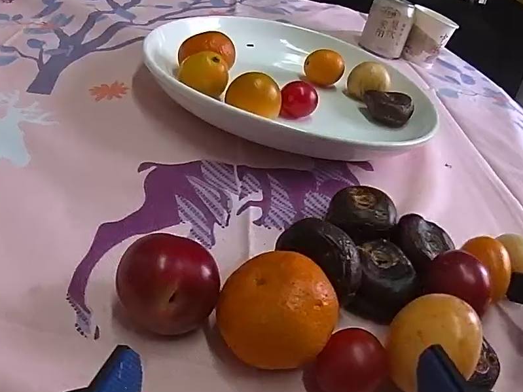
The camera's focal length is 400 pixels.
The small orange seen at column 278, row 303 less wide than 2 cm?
No
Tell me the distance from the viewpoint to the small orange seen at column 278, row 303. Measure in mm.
142 mm
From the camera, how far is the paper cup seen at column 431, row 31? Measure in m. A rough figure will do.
0.49 m
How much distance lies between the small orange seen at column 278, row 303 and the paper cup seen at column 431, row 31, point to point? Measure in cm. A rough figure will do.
53 cm
